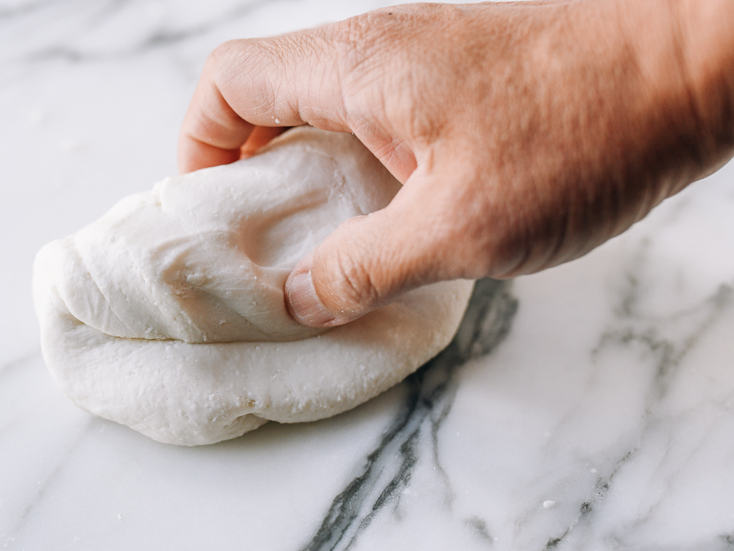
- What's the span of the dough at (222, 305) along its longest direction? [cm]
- 12.8 centimetres
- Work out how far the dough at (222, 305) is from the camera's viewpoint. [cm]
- 27.0 centimetres
